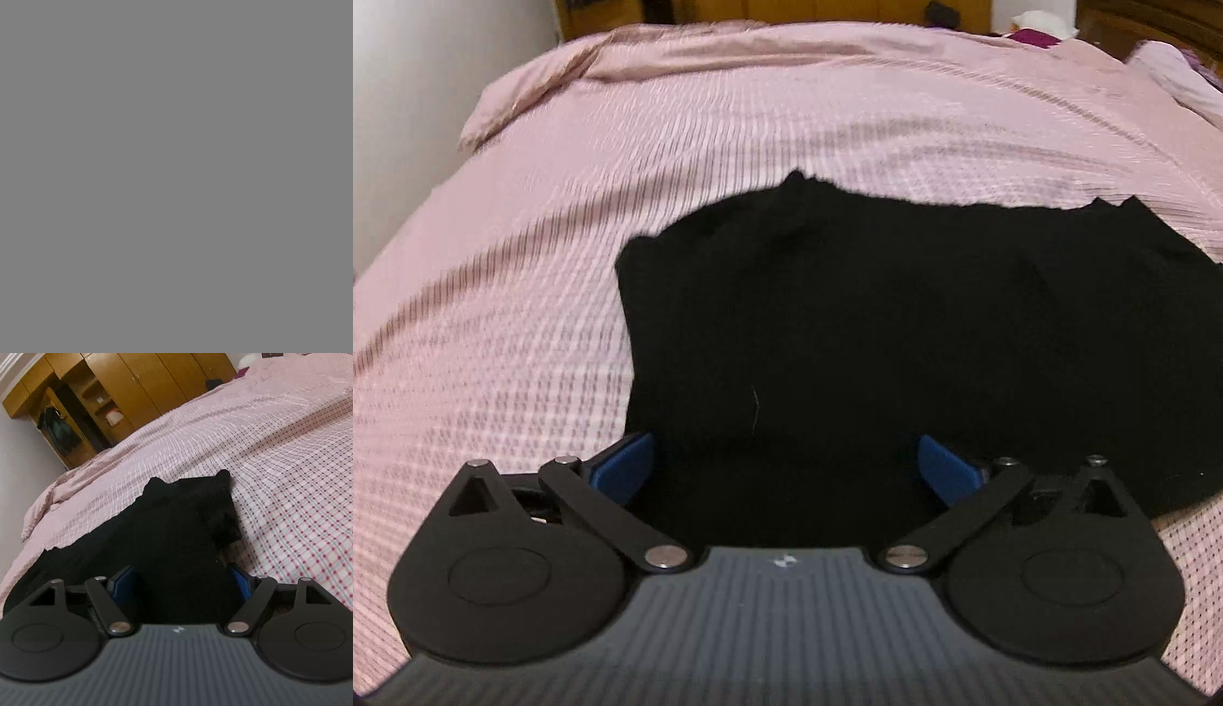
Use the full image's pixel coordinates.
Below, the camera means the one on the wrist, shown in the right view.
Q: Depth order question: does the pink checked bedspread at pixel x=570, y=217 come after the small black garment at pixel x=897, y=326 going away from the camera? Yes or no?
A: Yes
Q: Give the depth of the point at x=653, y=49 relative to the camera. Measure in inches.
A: ~26.2 in
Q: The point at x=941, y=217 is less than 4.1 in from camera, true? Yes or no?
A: No
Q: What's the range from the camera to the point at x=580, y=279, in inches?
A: ~9.2 in
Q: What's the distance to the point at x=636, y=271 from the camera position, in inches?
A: ~8.6 in
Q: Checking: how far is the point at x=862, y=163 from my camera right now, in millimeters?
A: ~307 mm
